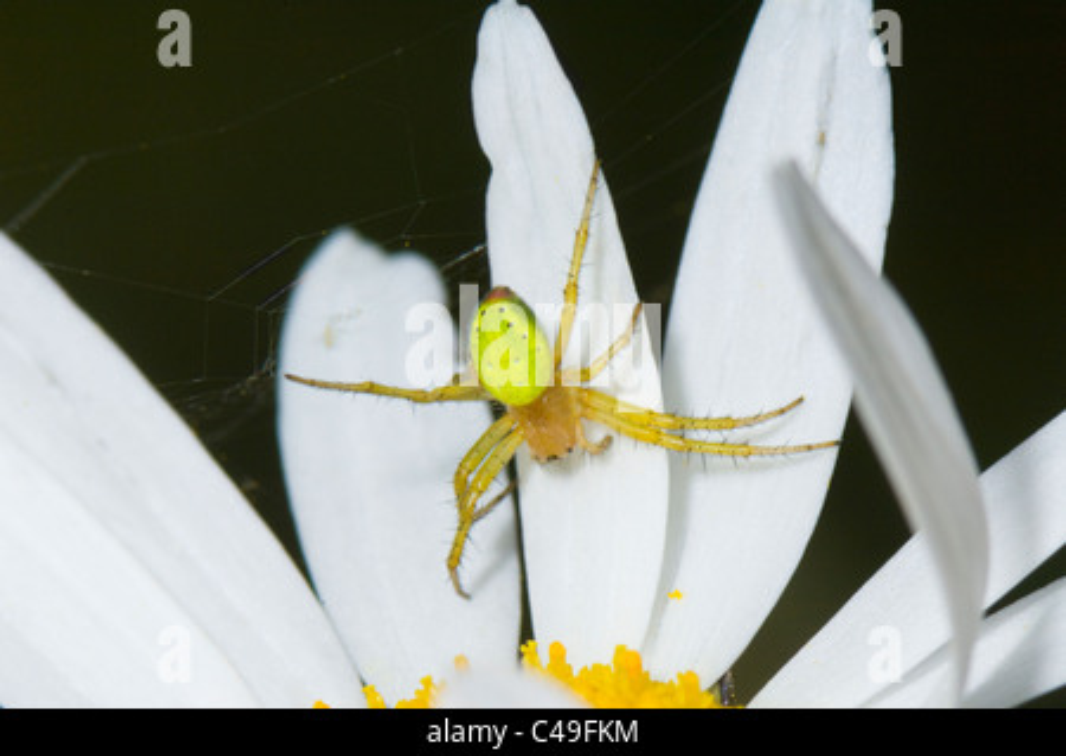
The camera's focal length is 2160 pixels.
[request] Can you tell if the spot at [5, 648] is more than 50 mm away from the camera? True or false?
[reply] true
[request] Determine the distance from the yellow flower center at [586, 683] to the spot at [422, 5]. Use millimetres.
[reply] 25 mm
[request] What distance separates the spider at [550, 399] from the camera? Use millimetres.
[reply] 79 mm
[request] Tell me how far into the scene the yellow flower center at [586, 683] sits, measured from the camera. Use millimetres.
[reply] 70 mm
